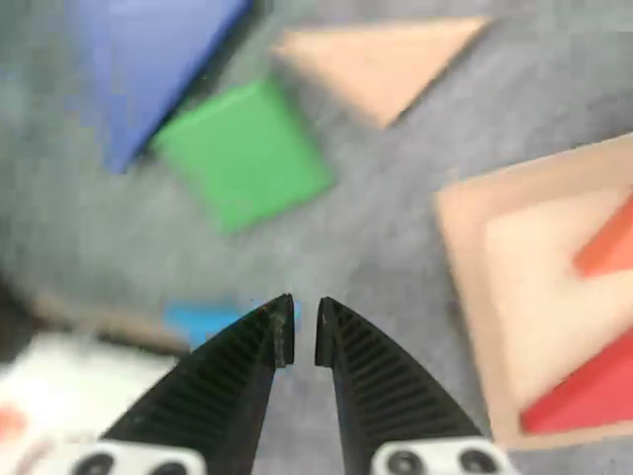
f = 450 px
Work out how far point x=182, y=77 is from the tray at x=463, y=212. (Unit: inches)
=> 3.3 in
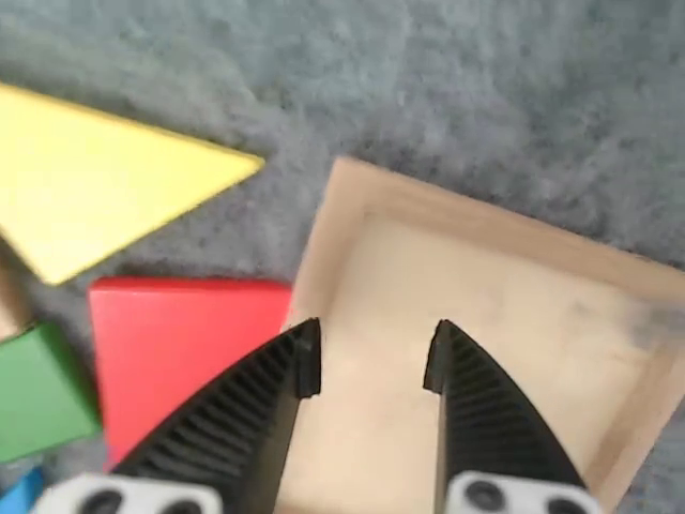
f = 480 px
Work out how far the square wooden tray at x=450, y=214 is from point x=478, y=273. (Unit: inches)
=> 0.9 in
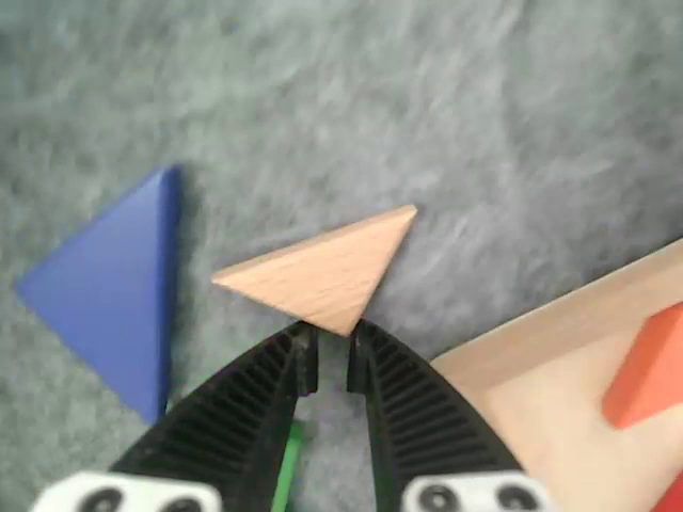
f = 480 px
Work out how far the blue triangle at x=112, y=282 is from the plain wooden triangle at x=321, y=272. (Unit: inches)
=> 1.8 in
